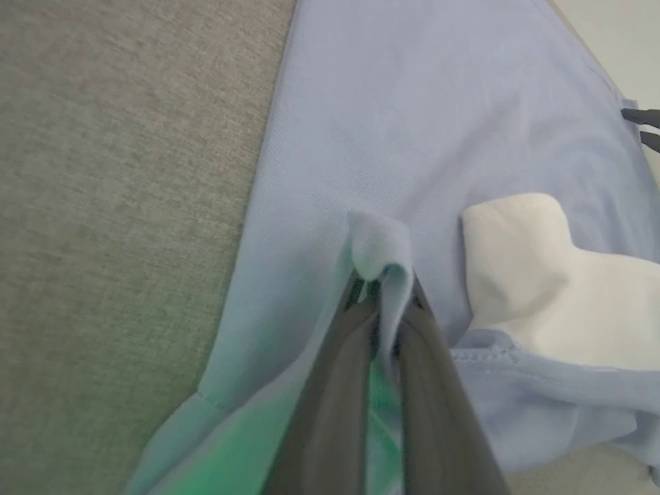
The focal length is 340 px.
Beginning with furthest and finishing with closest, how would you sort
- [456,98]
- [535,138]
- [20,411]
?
[535,138] → [456,98] → [20,411]

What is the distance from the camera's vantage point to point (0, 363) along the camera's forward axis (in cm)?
8.7

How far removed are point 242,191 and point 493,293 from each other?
106 mm

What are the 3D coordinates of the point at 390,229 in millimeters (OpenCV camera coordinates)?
(15, -4, 82)

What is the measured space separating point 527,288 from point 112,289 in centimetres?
14.2

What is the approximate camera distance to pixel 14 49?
0.090m

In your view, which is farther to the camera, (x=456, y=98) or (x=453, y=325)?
(x=456, y=98)

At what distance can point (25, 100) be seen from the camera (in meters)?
0.090

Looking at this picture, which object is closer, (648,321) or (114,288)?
(114,288)

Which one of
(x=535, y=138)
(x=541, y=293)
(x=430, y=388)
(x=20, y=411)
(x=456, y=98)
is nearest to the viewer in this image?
(x=430, y=388)

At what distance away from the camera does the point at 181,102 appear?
106 mm

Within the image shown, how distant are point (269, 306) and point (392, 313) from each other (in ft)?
0.170

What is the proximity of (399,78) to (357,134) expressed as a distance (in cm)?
3.9

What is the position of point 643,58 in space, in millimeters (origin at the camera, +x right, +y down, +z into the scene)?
(984, -599, 890)

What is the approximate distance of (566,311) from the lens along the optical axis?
131 millimetres

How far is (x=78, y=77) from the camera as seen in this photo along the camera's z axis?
0.096 meters

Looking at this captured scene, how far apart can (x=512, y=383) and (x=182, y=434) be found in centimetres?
11.4

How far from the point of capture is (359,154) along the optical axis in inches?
5.22

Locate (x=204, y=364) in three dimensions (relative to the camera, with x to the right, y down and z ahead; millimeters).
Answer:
(-37, 35, 106)

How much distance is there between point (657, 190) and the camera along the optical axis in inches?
13.33

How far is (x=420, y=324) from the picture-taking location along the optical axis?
72mm

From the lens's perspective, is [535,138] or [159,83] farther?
[535,138]

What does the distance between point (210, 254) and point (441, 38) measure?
0.158 m
